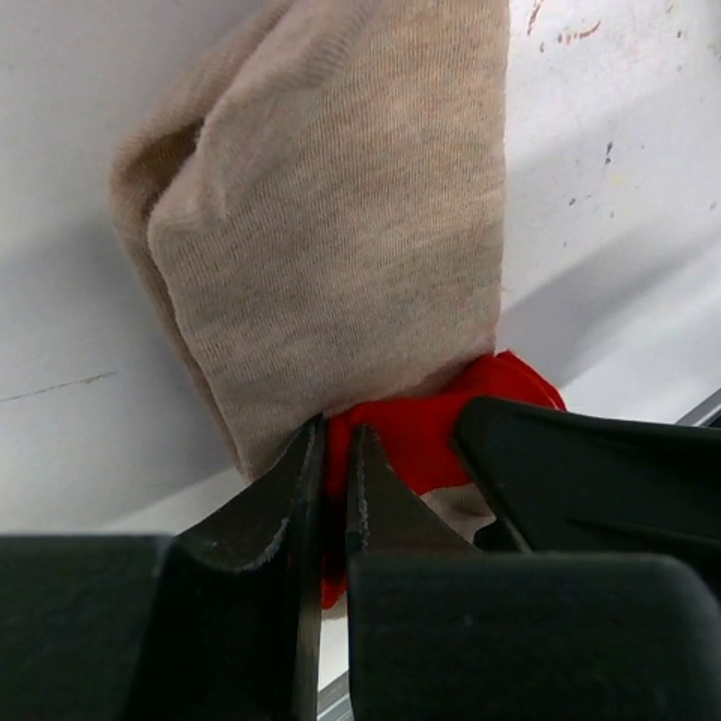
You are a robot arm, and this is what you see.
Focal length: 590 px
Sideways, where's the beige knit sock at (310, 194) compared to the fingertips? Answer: 0.5 centimetres to the left
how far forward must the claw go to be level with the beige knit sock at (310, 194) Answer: About 1.5 centimetres
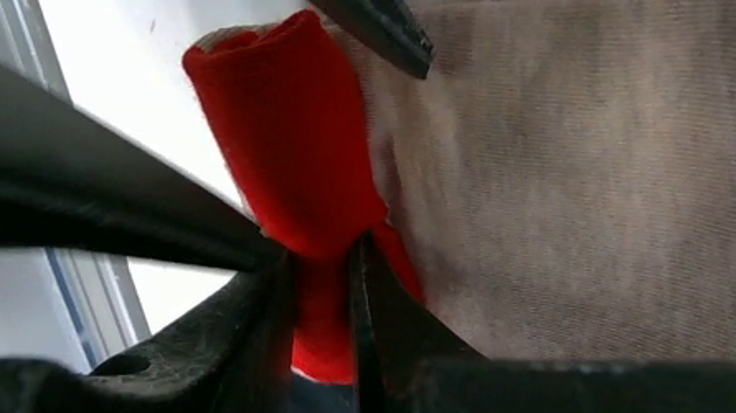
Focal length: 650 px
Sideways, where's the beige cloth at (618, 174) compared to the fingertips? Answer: 5.2 centimetres to the right
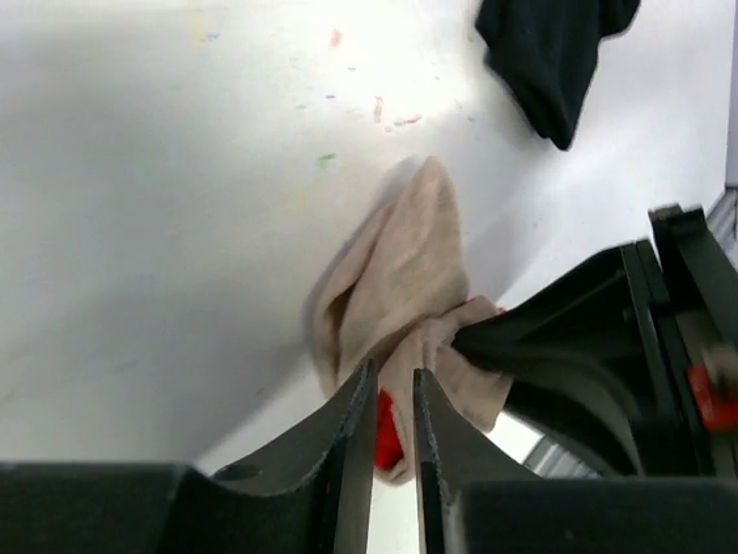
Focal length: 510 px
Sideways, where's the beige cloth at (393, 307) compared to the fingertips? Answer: 0.3 centimetres to the left
